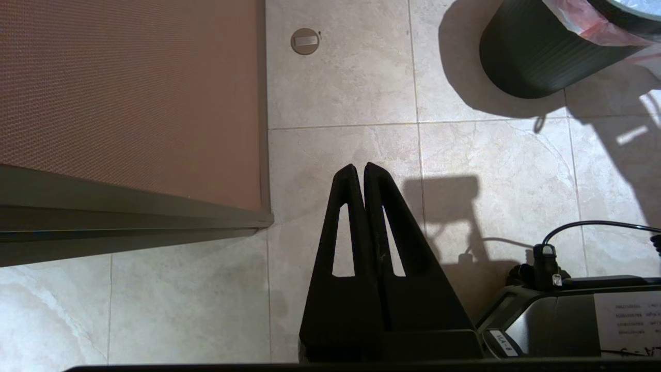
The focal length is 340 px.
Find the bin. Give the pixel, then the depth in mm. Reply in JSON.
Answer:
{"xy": [537, 57], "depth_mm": 550}

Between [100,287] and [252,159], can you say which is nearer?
[252,159]

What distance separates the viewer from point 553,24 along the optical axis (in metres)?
0.472

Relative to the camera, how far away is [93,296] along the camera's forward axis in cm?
64.2

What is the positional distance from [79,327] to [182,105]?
1.877 feet

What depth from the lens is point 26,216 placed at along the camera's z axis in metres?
0.162

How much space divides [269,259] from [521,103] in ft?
1.937

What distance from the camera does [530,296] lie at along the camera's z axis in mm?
401

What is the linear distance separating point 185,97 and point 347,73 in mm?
428

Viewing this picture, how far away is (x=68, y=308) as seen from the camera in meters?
0.640

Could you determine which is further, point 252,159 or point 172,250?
point 172,250

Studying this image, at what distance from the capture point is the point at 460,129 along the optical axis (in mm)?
672

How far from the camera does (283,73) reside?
2.249 feet

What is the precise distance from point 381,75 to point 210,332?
602 millimetres

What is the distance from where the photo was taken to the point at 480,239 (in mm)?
648

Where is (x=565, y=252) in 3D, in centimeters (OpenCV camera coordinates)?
(45.9, 12.0, 64.5)

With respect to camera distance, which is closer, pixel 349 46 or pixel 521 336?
pixel 521 336

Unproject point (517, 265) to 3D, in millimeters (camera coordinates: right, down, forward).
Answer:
(363, 143, 642)
